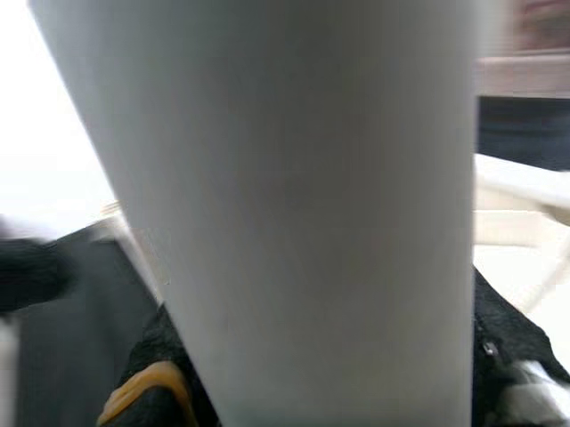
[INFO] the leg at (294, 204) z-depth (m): 0.049
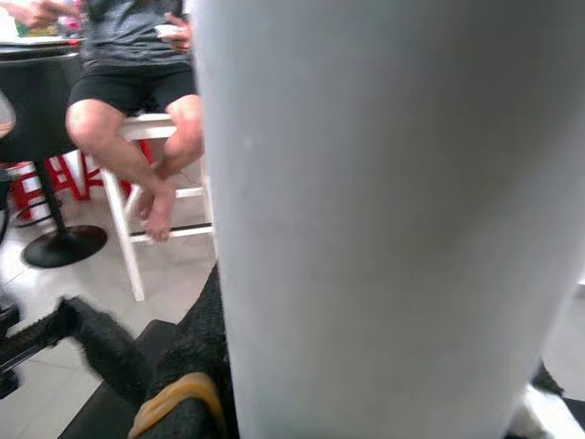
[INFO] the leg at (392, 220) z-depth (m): 0.043
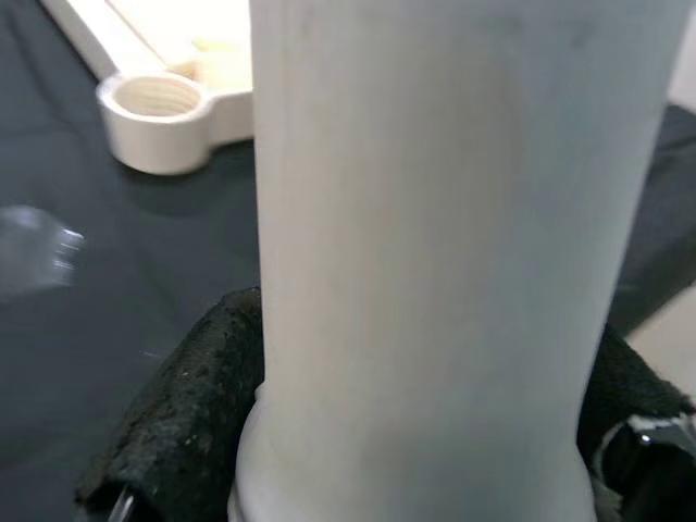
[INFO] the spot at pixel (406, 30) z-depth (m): 0.043
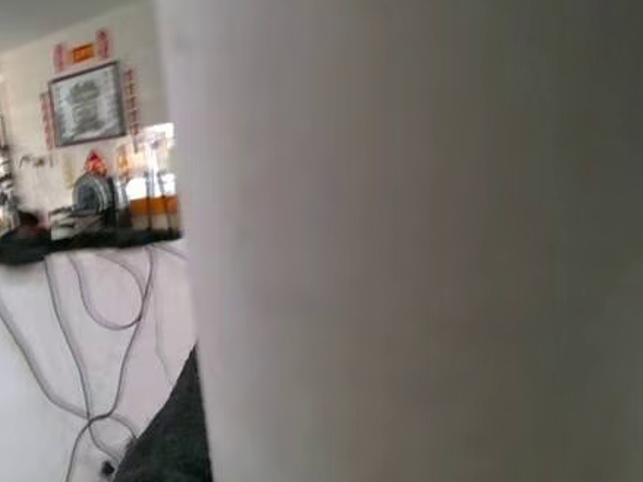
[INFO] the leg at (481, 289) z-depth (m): 0.042
